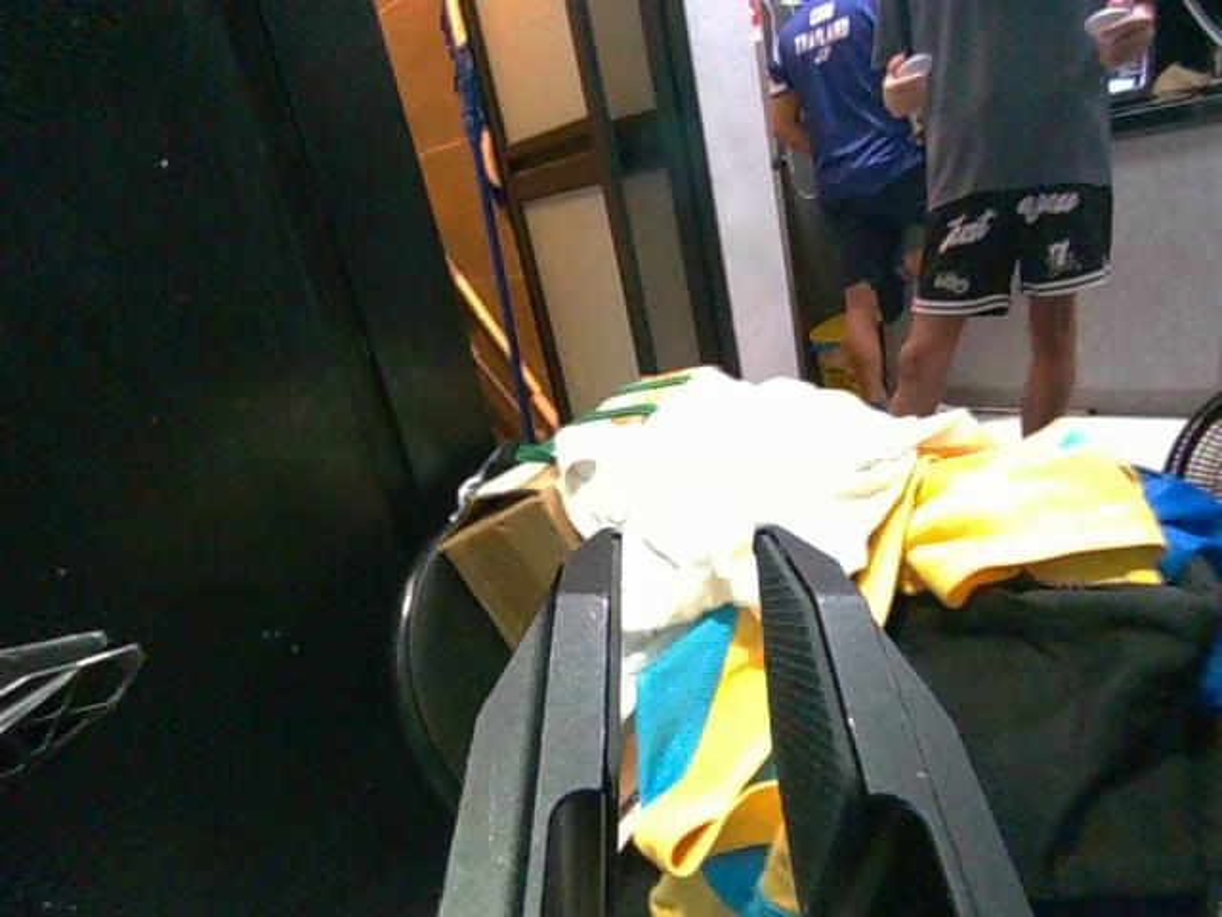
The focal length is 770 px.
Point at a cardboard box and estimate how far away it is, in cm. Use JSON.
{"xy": [510, 543], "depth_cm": 45.8}
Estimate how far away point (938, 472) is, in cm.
35.3
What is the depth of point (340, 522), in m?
0.55
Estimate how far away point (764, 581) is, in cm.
10.5
